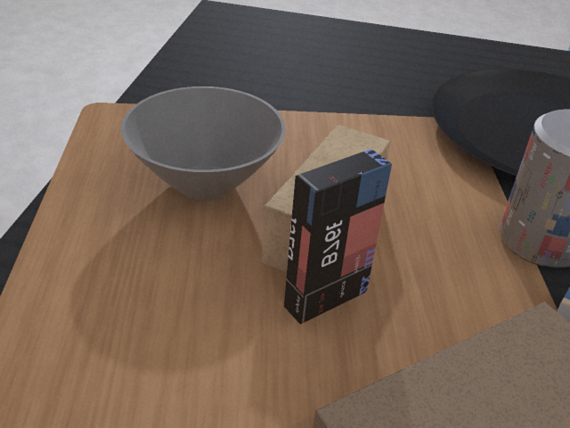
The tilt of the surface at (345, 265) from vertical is 0°.
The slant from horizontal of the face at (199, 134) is 52°.
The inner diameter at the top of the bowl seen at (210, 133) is 132 mm.
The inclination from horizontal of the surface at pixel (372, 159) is 0°.
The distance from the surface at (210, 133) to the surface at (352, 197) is 231 mm.
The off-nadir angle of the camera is 51°.
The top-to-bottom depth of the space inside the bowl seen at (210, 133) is 58 mm.
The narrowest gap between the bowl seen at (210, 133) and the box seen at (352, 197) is 93 mm.
